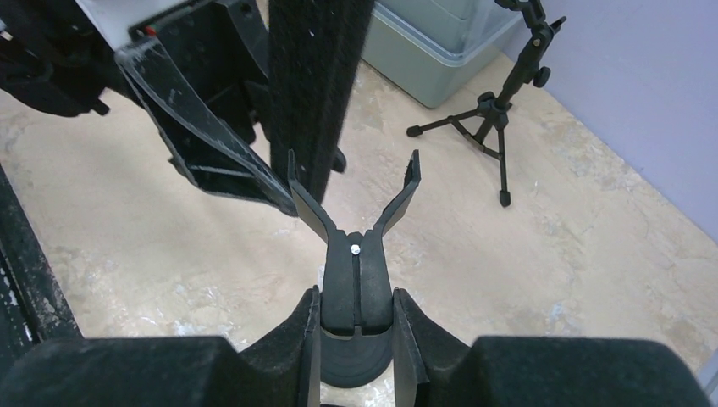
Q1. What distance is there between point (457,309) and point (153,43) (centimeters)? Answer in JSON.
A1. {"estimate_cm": 38.9}

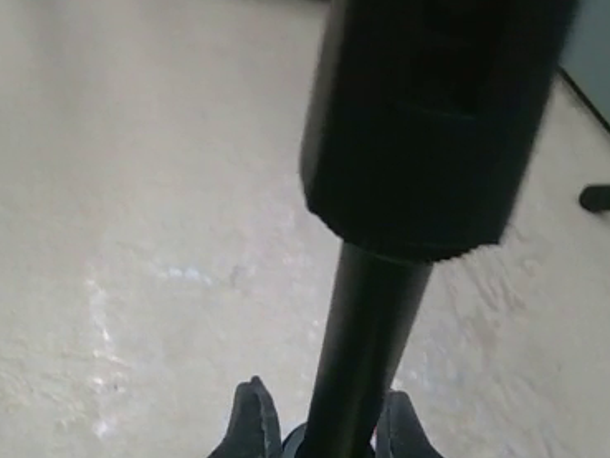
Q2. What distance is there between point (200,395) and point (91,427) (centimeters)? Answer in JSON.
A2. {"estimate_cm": 4.4}

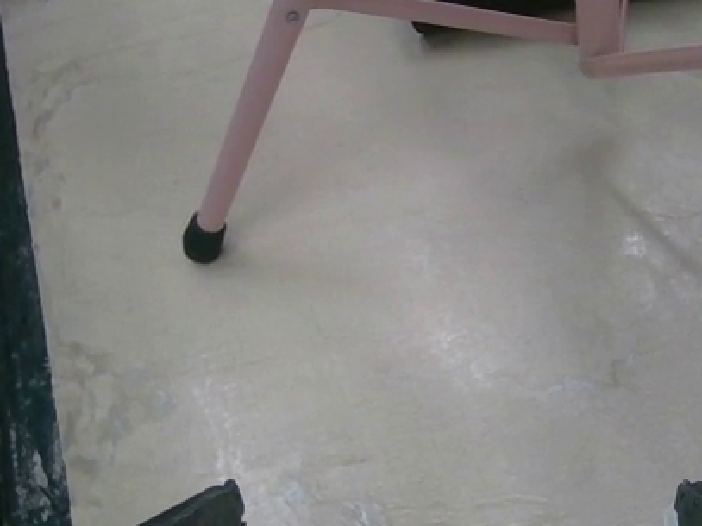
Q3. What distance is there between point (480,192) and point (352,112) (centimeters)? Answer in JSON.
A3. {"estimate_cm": 9.7}

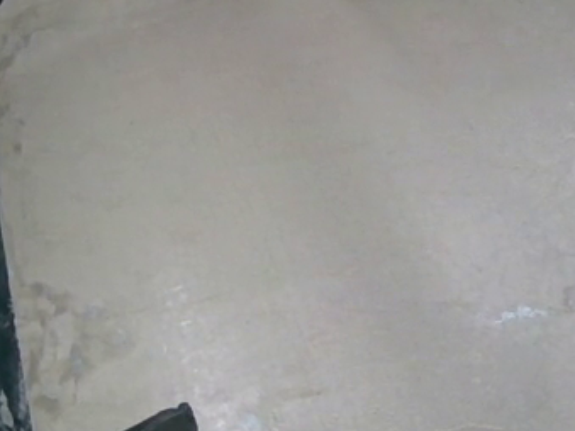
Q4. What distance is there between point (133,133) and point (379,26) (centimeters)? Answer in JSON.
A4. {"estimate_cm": 15.4}

